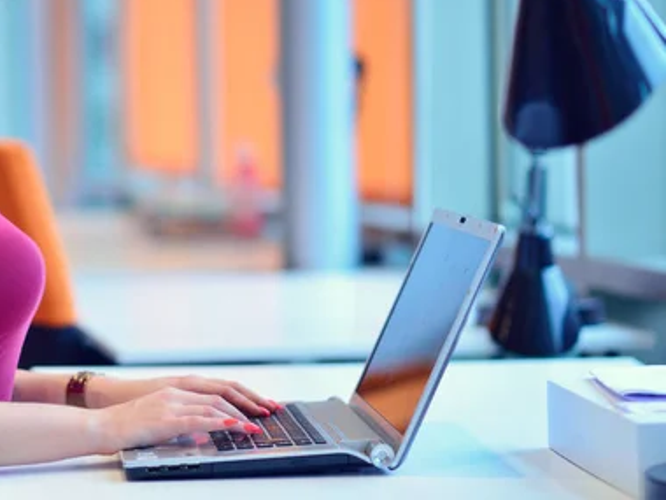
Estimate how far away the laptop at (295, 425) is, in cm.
215.6
